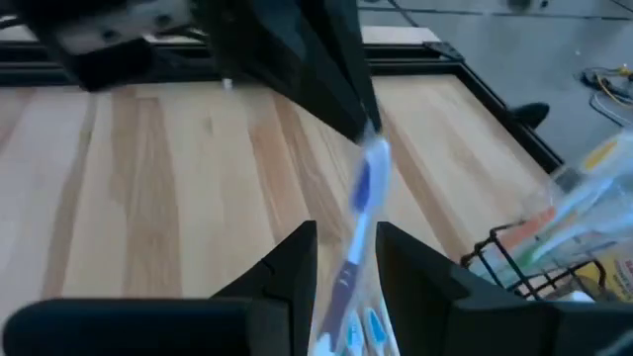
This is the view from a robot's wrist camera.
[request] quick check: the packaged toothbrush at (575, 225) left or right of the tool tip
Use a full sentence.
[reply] To bring the tool in line with the packaged toothbrush at (575, 225), nudge it right.
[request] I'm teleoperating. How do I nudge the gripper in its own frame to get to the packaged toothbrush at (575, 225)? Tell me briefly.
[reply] Move 0.135 m right, 0.032 m down and 0.063 m forward.
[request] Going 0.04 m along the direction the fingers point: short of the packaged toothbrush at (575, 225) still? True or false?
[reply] true
